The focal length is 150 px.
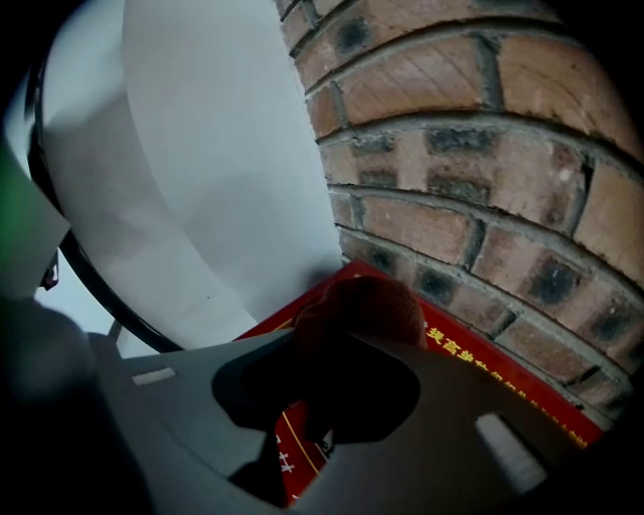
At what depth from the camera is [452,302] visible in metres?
0.125

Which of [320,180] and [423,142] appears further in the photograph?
[320,180]

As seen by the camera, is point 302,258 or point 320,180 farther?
point 302,258

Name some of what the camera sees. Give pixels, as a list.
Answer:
- dark red cloth [367,308]

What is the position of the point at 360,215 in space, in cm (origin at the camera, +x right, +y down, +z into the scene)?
(4.9, -4.6, 18.1)

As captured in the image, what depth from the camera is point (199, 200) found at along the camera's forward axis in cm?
12.5

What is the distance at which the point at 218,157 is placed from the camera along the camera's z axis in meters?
0.119

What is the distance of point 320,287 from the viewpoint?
173 millimetres

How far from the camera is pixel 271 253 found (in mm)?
194

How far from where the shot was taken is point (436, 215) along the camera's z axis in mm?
105

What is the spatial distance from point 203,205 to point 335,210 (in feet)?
0.547

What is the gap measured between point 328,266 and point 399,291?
0.174m

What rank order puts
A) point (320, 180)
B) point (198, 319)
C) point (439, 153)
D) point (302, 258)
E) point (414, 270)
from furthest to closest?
point (198, 319) > point (302, 258) > point (320, 180) > point (414, 270) > point (439, 153)

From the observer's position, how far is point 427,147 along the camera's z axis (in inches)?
3.22

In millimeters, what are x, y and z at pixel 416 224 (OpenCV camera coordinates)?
(87, -26, 125)

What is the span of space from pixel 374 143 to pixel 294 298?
0.778 feet

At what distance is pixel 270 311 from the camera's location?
22.7cm
